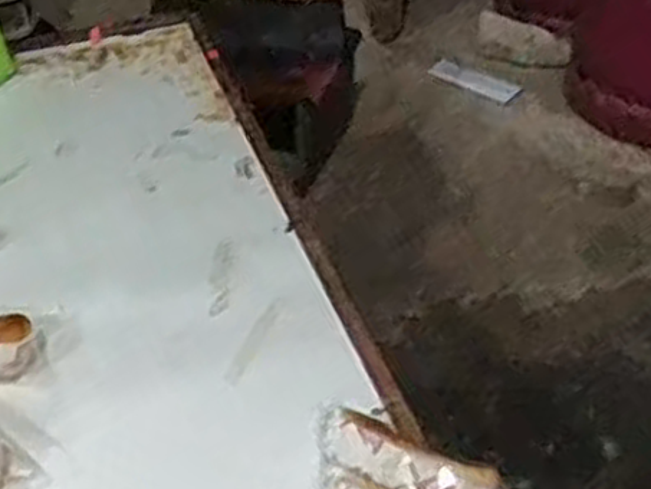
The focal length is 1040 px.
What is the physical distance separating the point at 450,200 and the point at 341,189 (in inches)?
5.92

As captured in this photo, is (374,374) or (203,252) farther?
(203,252)

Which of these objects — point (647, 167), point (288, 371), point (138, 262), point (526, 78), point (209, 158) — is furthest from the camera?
point (526, 78)

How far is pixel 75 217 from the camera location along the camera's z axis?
3.384 ft

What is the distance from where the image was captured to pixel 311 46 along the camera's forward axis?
1441 millimetres

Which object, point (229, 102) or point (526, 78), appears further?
point (526, 78)

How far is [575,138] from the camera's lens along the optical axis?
1.57 m

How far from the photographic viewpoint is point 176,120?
3.842 feet

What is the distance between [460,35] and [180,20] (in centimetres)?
62.6

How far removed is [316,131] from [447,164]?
8.79 inches

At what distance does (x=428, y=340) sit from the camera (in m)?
1.28

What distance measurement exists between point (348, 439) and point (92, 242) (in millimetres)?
371

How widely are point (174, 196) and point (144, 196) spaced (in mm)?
32

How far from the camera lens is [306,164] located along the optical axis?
1448 mm

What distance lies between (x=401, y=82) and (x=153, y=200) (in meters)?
0.80

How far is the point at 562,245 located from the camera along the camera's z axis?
149.0cm

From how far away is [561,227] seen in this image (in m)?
1.49

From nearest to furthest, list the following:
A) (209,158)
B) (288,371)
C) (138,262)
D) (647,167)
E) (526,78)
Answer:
(288,371), (138,262), (209,158), (647,167), (526,78)

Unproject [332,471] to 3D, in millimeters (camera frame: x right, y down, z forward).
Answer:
(3, 157, 756)

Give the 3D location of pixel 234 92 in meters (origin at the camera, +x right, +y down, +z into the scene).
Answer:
(-0.106, -0.178, 1.207)

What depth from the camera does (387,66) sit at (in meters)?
1.76

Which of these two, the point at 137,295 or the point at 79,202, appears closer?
the point at 137,295

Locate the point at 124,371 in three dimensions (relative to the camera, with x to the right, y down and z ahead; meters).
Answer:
(-0.170, 0.107, 0.880)
